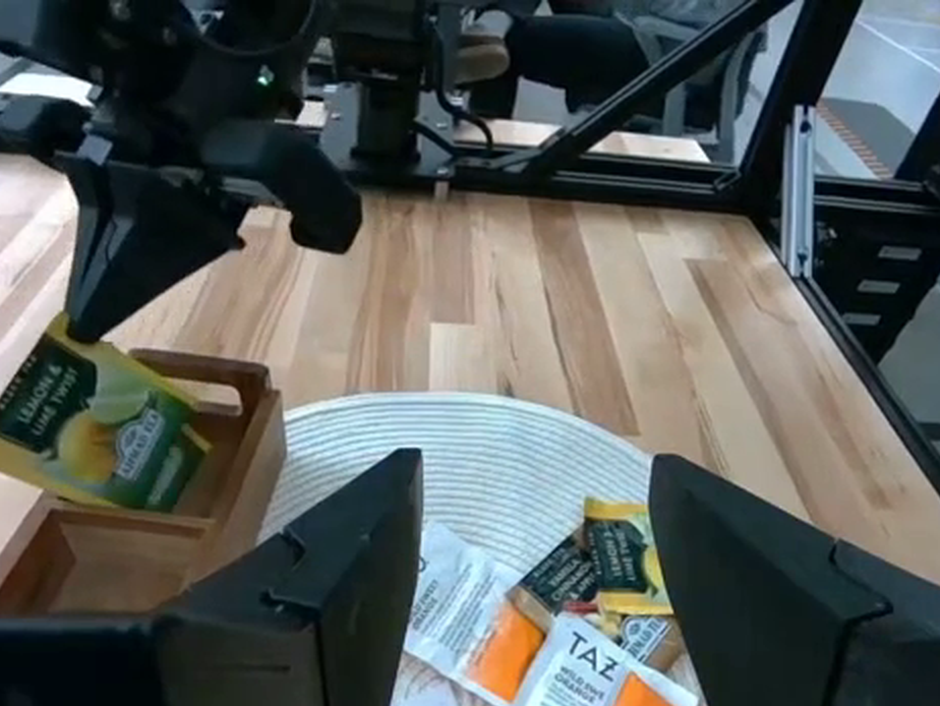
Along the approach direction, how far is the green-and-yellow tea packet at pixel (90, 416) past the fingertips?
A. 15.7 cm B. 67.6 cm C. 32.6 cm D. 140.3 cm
A. 15.7 cm
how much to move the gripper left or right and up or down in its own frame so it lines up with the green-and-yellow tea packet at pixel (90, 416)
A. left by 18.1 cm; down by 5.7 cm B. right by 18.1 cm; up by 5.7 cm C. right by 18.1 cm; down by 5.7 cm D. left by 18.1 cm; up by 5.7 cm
A. left by 18.1 cm; down by 5.7 cm
